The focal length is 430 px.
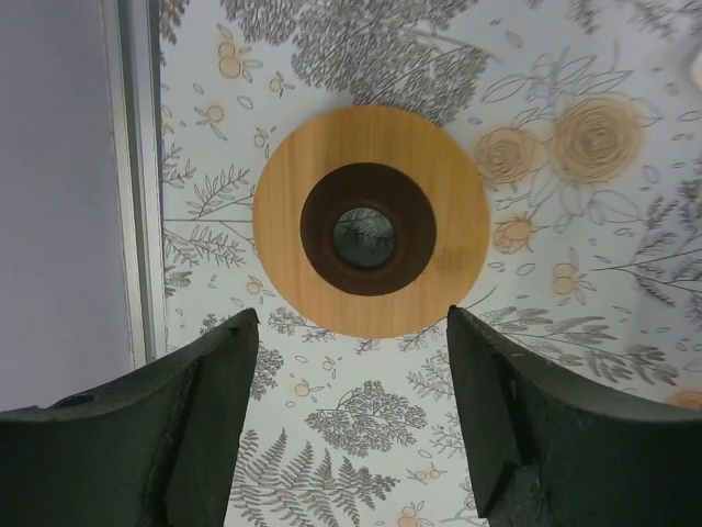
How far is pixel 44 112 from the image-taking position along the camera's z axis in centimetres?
22.3

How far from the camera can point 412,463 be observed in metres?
0.274

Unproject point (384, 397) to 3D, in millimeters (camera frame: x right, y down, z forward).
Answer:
(16, 81, 261)

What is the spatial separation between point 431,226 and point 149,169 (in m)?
0.159

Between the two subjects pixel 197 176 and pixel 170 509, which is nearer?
pixel 170 509

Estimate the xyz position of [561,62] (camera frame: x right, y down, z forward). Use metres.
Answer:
(0.091, -0.090, 0.190)

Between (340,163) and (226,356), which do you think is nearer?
(226,356)

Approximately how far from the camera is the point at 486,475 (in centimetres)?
10.6

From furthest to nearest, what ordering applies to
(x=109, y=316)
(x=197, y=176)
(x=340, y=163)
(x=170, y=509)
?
(x=109, y=316) > (x=197, y=176) > (x=340, y=163) > (x=170, y=509)

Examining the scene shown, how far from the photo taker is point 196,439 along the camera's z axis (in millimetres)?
92

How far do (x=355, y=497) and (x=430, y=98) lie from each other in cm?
25.5

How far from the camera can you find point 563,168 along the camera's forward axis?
0.204 metres

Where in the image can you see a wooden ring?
(372,235)

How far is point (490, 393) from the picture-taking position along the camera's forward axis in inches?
4.01

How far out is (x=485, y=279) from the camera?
227mm

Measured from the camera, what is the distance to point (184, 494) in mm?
86

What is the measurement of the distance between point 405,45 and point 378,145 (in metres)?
0.047

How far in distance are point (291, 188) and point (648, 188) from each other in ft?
0.561
